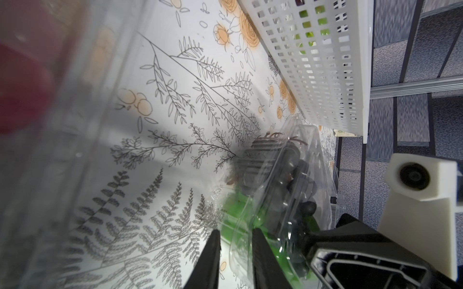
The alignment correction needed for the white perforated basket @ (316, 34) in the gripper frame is 0.08 m right and 0.10 m up.
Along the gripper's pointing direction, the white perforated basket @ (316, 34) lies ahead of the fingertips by 0.12 m.
